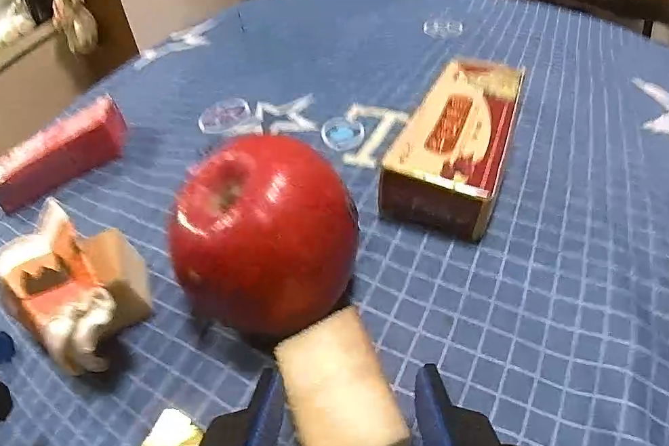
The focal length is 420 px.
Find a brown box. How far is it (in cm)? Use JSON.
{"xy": [442, 167], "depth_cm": 18.3}
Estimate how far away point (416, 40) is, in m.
0.344
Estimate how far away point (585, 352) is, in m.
0.148
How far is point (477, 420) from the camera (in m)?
0.089
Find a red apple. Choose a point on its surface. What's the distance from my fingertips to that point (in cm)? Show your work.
Where the fingertips would meet: pixel (356, 395), depth ≈ 12.9 cm
Red apple: pixel (262, 222), depth ≈ 12.9 cm
Ahead = object depth - fingertip depth = 12.9 - 12.9 = 0.0 cm
Right of the fingertips ≈ -2.9 cm
Down from the fingertips ≈ -5.5 cm
Total distance = sqrt(ahead^2 + right^2 + down^2) = sqrt(0.0^2 + (-2.9)^2 + (-5.5)^2) = 6.2 cm
